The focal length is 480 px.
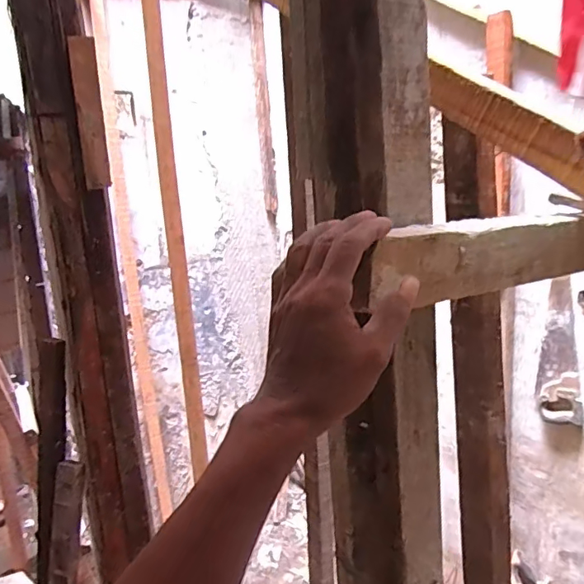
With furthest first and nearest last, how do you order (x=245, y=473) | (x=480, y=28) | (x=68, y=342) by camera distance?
(x=480, y=28)
(x=68, y=342)
(x=245, y=473)

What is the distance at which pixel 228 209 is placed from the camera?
2356 millimetres

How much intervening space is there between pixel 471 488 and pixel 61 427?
866 millimetres

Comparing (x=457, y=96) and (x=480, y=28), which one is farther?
(x=480, y=28)

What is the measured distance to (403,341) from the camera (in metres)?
0.472

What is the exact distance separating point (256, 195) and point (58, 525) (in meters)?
1.744

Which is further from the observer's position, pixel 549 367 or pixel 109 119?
pixel 109 119

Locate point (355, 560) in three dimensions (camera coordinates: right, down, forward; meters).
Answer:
(0.067, 0.297, 0.560)

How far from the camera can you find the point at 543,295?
1.420 metres

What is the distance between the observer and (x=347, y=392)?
1.078 ft

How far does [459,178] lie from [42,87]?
769mm

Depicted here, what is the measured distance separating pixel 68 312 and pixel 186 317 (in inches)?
21.00

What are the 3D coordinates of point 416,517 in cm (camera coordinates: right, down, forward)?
(12.3, 22.8, 51.8)

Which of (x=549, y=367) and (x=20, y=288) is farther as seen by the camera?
(x=20, y=288)

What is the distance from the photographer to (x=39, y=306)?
8.542ft

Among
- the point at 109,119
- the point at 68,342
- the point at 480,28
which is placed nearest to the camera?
the point at 68,342

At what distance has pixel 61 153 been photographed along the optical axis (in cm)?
92.7

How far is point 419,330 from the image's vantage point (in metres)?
0.483

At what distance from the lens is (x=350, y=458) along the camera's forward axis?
0.544 meters

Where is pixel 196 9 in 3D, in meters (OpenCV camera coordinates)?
(-0.423, -1.242, 2.043)

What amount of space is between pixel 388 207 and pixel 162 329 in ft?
6.510

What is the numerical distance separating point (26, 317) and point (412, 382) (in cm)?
253.8

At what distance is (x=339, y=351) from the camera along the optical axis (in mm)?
325
